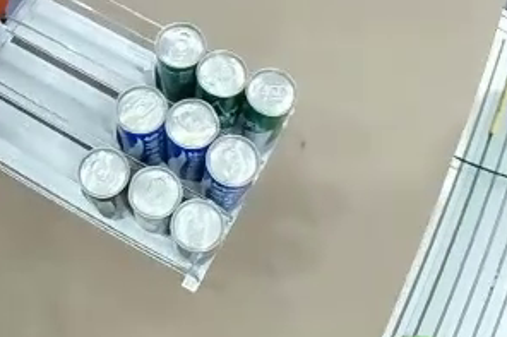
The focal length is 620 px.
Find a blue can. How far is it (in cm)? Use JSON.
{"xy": [190, 118], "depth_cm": 59.5}
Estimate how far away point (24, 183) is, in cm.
70.4
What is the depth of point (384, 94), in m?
0.780
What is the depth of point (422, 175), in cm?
75.6
